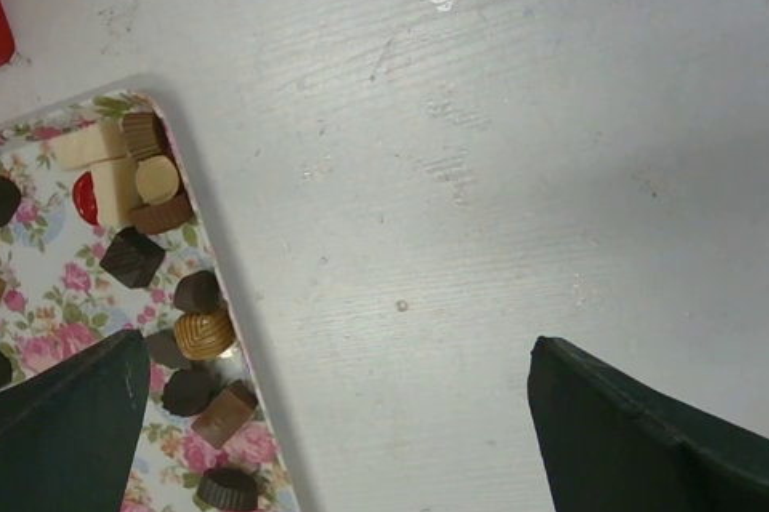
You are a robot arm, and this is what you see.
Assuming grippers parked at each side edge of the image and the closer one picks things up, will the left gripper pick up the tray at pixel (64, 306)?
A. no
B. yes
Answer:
B
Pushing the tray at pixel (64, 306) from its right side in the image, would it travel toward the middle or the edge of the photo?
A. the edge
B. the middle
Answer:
A
